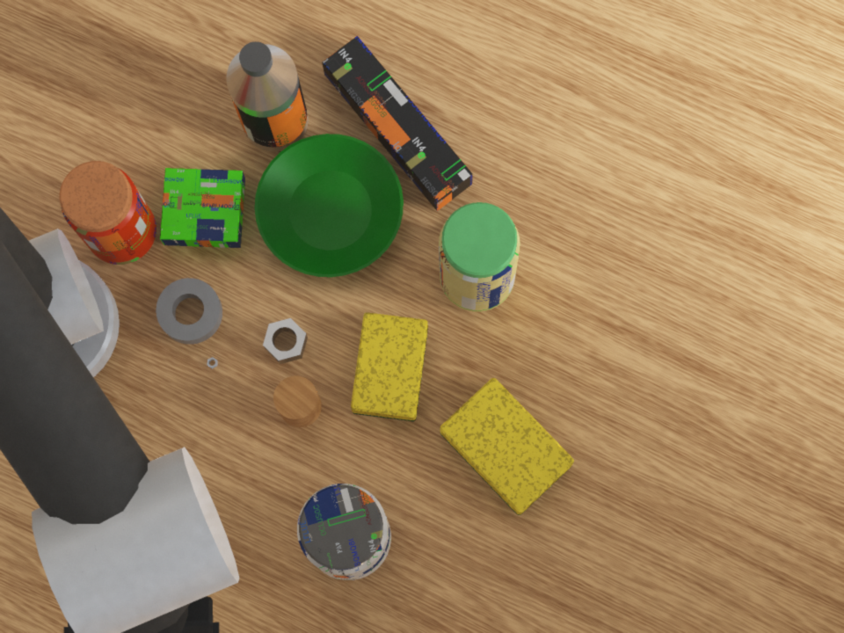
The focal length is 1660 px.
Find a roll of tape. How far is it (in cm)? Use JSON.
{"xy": [181, 294], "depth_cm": 166.1}
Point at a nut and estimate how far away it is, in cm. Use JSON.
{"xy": [280, 329], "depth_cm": 165.5}
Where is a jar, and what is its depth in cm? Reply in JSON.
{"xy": [107, 212], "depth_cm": 156.1}
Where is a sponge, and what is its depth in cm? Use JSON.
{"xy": [506, 446], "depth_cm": 160.9}
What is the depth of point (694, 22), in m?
1.733
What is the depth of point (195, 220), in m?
1.668
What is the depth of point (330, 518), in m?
1.507
